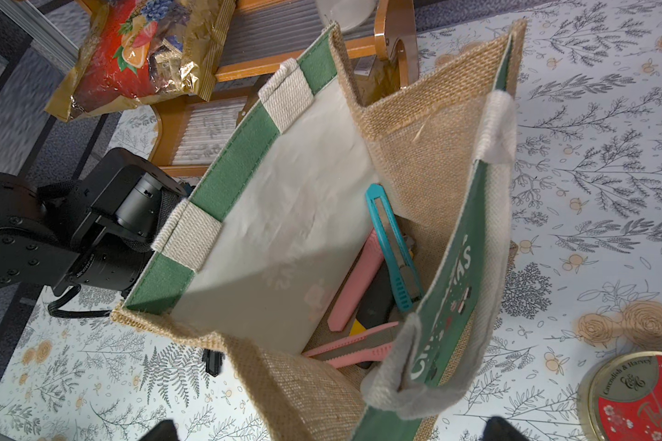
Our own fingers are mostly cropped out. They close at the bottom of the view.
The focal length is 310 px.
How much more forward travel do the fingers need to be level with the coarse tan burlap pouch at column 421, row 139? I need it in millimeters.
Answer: 178
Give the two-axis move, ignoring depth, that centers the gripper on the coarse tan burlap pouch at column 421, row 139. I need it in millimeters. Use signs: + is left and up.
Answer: -67, 60
